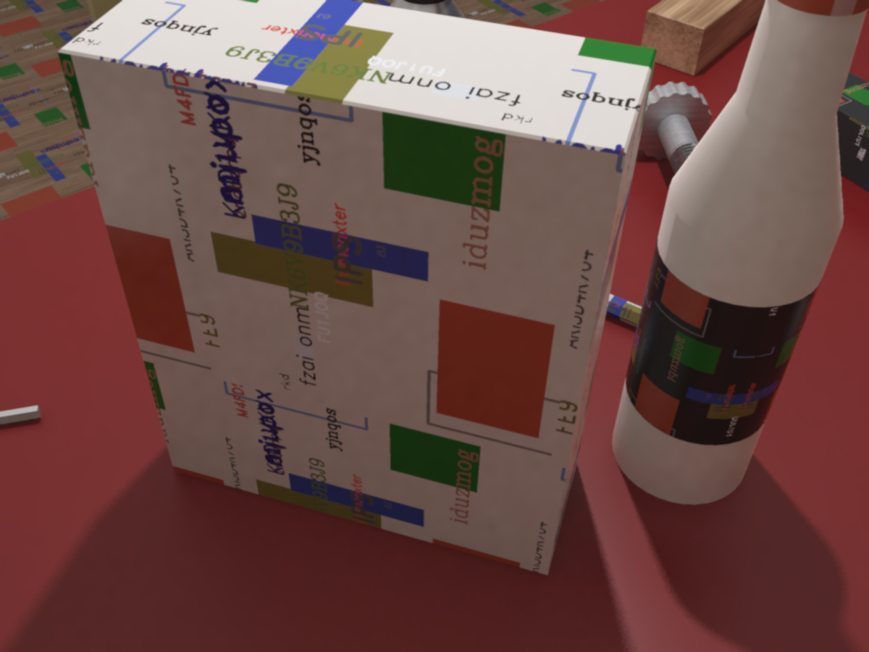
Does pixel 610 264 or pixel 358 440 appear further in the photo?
pixel 358 440

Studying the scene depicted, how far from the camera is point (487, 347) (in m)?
0.304

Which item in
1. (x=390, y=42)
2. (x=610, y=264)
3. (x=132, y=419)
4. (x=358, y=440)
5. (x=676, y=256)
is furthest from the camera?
(x=132, y=419)

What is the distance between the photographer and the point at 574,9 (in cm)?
230.6

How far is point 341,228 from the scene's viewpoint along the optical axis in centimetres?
28.9

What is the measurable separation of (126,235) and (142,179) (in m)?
0.028

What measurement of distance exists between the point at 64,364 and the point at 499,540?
23.3 centimetres

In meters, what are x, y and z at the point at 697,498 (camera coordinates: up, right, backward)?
(-0.074, 0.112, -0.403)

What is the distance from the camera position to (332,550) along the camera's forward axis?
38.7 cm

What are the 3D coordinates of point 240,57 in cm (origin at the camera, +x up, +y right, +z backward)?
(7.8, -5.6, -27.5)

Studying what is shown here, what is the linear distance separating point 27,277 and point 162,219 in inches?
9.23

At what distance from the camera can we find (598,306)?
28.6 cm

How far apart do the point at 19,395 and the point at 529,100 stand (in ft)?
0.996

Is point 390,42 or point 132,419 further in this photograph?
point 132,419

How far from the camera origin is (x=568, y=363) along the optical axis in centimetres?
29.8

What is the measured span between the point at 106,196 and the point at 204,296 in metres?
0.047

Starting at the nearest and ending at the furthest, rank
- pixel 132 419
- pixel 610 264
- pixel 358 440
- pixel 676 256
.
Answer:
1. pixel 610 264
2. pixel 676 256
3. pixel 358 440
4. pixel 132 419

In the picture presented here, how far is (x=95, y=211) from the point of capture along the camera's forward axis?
55.0 centimetres

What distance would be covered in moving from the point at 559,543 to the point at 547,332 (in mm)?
134

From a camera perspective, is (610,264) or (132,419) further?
(132,419)

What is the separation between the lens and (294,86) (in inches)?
10.38

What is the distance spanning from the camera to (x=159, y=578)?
1.233 feet

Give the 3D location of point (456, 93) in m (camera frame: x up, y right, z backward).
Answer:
(0.065, 0.006, -0.263)
